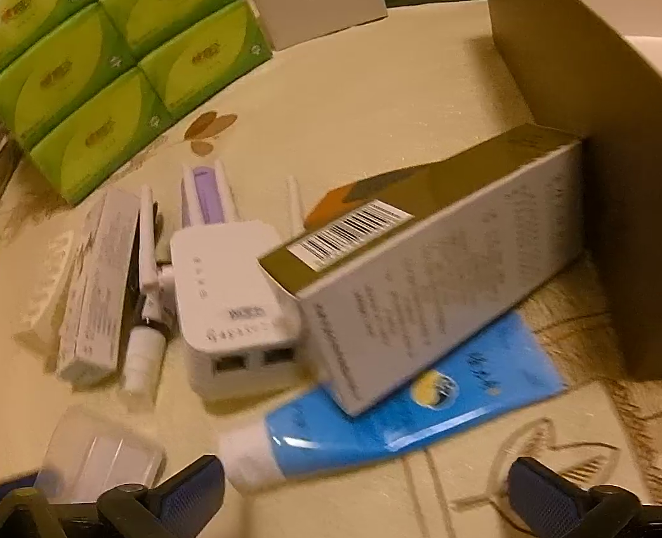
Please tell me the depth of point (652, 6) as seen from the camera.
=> About 31.4 centimetres.
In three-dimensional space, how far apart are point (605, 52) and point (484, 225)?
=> About 8.1 centimetres.
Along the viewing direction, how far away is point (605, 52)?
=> About 13.5 centimetres.
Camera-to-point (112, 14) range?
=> About 36.4 centimetres.
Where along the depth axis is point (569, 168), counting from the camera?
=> About 17.8 centimetres.
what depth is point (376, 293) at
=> About 15.4 centimetres.
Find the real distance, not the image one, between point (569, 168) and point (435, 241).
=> About 7.4 centimetres.
